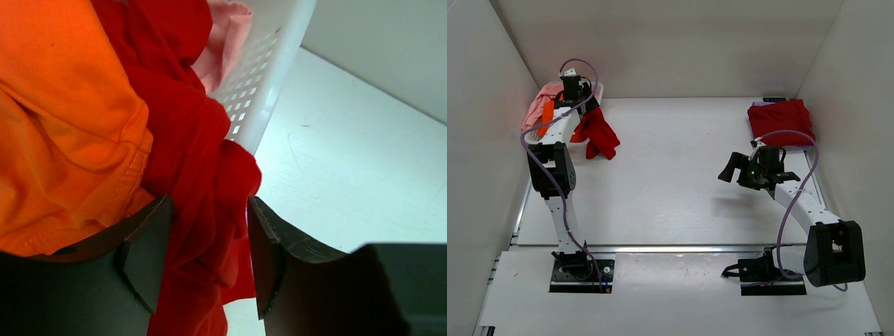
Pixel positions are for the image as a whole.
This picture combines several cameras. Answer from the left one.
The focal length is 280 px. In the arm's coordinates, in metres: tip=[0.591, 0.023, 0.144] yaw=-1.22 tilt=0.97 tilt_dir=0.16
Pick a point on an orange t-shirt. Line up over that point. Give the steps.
Orange t-shirt: at (63, 105)
Going straight down, the gripper lands at: (202, 200)
Gap right in the image ≈ -0.076 m
Gap up in the image ≈ 0.050 m
Image right, in the arm's axes = (cos(yaw), sin(yaw)) = (cos(-1.22), sin(-1.22)) = (0.344, -0.939)
Image up, in the arm's axes = (-sin(yaw), cos(yaw)) = (0.939, 0.344)
Move = gap right × image right + gap up × image up = -0.076 × (0.344, -0.939) + 0.050 × (0.939, 0.344) = (0.021, 0.089) m
New position = tip + move = (0.591, 0.023) + (0.021, 0.089) = (0.612, 0.112) m
Distance to move = √(0.021² + 0.089²) = 0.091 m
Lined up to begin with (within 0.02 m)? 0.091 ≥ 0.02, so no
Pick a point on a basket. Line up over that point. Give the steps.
Basket: at (272, 63)
Going straight down, the gripper lands at: (202, 200)
Gap right in the image ≈ 0.049 m
Gap up in the image ≈ 0.092 m
Image right, in the arm's axes = (cos(yaw), sin(yaw)) = (cos(-1.22), sin(-1.22)) = (0.344, -0.939)
Image up, in the arm's axes = (-sin(yaw), cos(yaw)) = (0.939, 0.344)
Move = gap right × image right + gap up × image up = 0.049 × (0.344, -0.939) + 0.092 × (0.939, 0.344) = (0.103, -0.014) m
New position = tip + move = (0.591, 0.023) + (0.103, -0.014) = (0.694, 0.009) m
Distance to move = √(0.103² + (-0.014)²) = 0.104 m
Lined up to begin with (within 0.02 m)? 0.104 ≥ 0.02, so no
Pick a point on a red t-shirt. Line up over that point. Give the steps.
Red t-shirt: at (189, 140)
Going straight down, the gripper lands at: (202, 200)
Gap right in the image ≈ -0.007 m
Gap up in the image ≈ 0.037 m
Image right, in the arm's axes = (cos(yaw), sin(yaw)) = (cos(-1.22), sin(-1.22)) = (0.344, -0.939)
Image up, in the arm's axes = (-sin(yaw), cos(yaw)) = (0.939, 0.344)
Move = gap right × image right + gap up × image up = -0.007 × (0.344, -0.939) + 0.037 × (0.939, 0.344) = (0.032, 0.019) m
New position = tip + move = (0.591, 0.023) + (0.032, 0.019) = (0.623, 0.042) m
Distance to move = √(0.032² + 0.019²) = 0.037 m
Lined up to begin with (within 0.02 m)? 0.037 ≥ 0.02, so no
